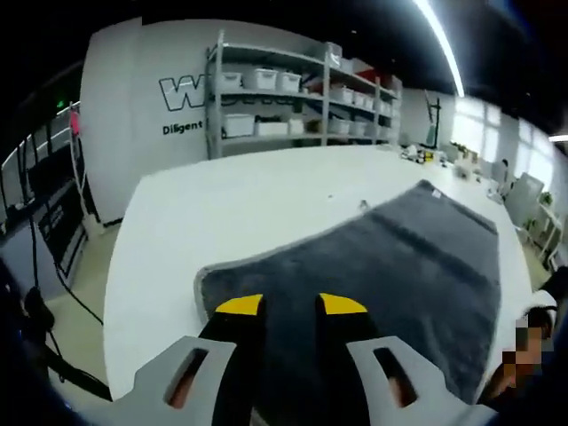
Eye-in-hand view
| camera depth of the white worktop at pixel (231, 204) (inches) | 15.9 |
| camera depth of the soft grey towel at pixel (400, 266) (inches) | 9.2 |
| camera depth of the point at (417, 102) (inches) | 153.6 |
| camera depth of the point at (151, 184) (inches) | 21.4 |
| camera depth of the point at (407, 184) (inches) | 22.7 |
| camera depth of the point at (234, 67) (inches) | 75.0 |
